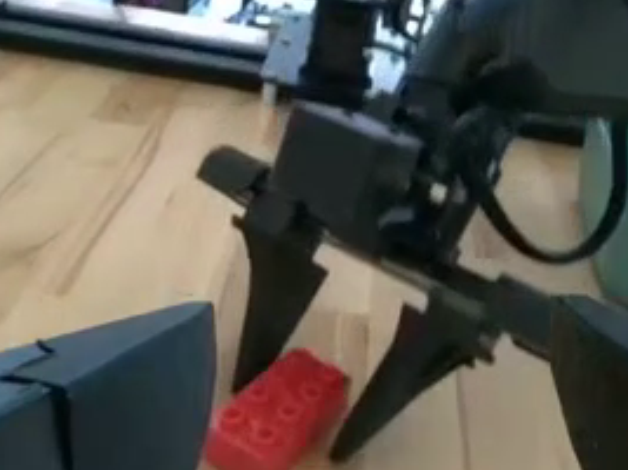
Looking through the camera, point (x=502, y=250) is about four hundred ninety-one millimetres away.
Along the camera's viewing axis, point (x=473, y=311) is two hundred eighty-eight millimetres out.
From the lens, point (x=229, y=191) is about three hundred forty-three millimetres away.
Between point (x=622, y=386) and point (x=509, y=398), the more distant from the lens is point (x=509, y=398).
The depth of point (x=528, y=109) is two hundred seventy-four millimetres.
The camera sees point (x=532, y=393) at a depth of three hundred seventy-six millimetres.
